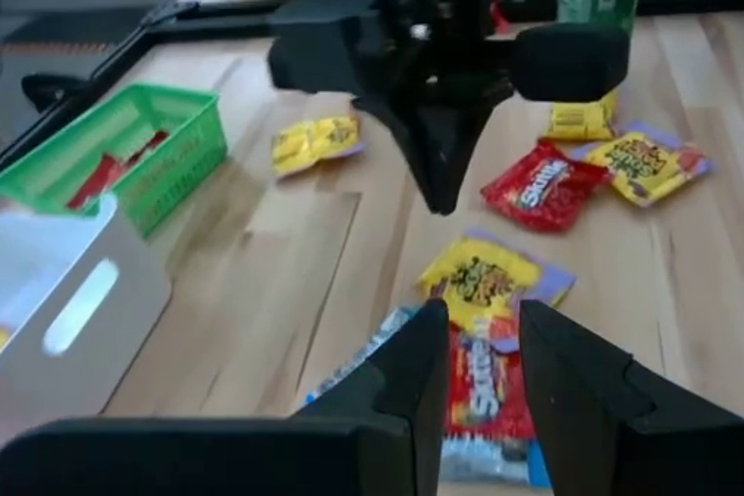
Depth of the red packet at [479, 394] from the viewer? [cm] Round it.
25 cm.
